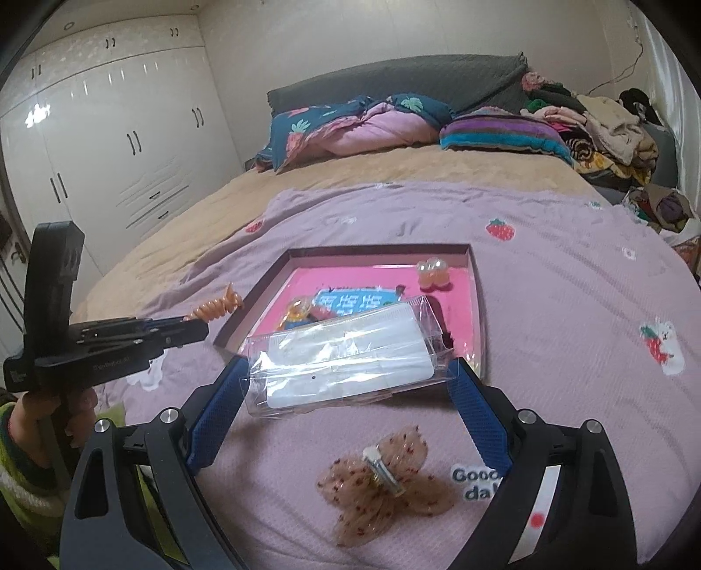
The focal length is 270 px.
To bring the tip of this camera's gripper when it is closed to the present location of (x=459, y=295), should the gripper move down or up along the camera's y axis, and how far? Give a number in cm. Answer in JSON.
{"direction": "up", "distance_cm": 2.7}

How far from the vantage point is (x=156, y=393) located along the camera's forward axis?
0.995ft

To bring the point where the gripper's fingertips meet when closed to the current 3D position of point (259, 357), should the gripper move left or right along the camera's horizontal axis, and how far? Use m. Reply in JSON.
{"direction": "left", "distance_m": 0.042}

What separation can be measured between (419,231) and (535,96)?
1682 millimetres

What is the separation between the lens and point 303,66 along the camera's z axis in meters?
1.776

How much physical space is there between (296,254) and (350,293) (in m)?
0.141

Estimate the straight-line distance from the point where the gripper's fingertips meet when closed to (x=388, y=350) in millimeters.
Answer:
27

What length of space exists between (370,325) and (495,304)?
0.831ft

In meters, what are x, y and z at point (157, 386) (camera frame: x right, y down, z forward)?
(-0.294, 0.150, 0.316)

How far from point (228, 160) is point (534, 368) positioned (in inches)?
121.77

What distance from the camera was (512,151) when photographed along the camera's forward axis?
0.910m

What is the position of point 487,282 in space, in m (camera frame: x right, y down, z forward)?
(0.192, -0.008, 0.337)

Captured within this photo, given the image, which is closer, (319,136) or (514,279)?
(514,279)

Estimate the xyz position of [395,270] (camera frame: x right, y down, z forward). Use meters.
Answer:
(0.072, -0.027, 0.405)

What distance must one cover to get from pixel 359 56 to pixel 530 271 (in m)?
2.283

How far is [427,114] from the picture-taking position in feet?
3.537

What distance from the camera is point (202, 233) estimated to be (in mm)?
836

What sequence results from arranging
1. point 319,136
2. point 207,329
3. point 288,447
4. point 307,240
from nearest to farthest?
point 207,329
point 288,447
point 307,240
point 319,136

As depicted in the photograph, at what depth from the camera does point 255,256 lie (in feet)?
1.733

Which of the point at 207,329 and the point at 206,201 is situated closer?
the point at 207,329

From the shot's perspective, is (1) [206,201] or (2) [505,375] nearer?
(2) [505,375]

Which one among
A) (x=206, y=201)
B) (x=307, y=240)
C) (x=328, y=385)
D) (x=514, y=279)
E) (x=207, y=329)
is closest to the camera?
(x=328, y=385)

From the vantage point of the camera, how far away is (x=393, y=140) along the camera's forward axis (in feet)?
3.900

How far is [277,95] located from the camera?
1.898 meters

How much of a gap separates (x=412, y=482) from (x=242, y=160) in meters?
3.185

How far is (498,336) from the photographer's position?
0.265 m

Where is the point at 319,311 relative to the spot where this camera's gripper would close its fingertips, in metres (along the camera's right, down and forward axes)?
(-0.035, -0.009, 0.187)
